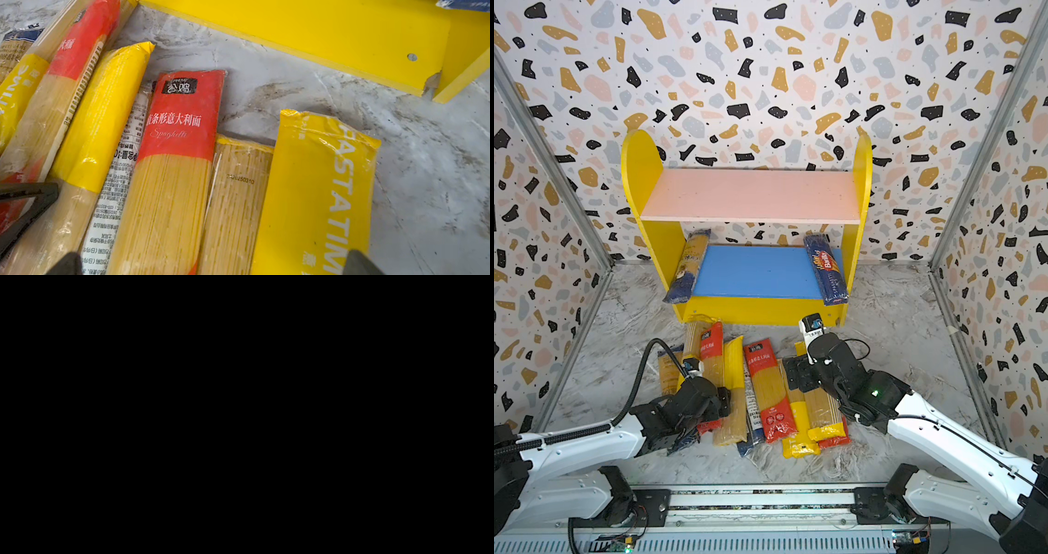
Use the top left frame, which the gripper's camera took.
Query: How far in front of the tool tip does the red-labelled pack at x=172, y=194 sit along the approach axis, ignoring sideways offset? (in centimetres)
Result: 14.1 centimetres from the fingertips.
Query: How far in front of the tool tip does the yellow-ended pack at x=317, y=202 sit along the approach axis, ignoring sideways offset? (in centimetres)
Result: 11.1 centimetres from the fingertips.
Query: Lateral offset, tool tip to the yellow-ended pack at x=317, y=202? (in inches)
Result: Best guess: 3.3 inches to the right.
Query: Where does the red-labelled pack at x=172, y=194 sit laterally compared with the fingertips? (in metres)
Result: Roughly 0.034 metres to the left.
